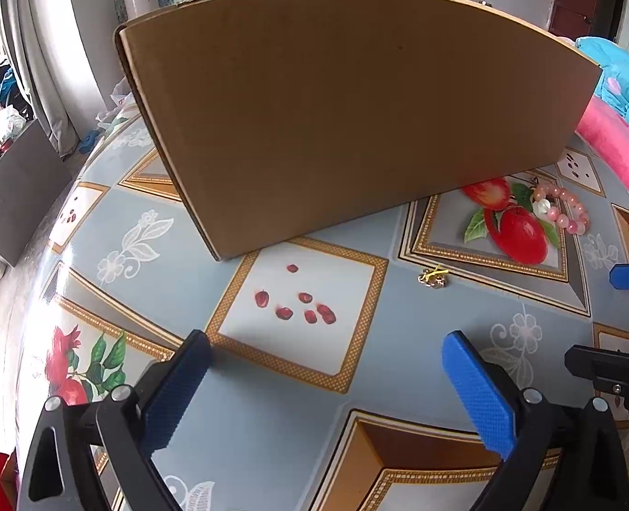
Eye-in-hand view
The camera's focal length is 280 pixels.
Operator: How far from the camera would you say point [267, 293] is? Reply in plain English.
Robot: The camera is 0.128 m from point [267, 293].
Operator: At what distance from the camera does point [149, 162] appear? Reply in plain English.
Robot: 0.191 m from the camera.
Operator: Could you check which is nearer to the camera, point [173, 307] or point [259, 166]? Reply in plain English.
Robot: Point [259, 166] is the nearer one.
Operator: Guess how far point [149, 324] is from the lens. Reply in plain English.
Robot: I'd say 0.120 m.
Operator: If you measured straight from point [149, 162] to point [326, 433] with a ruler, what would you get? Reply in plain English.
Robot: Close to 0.221 m.
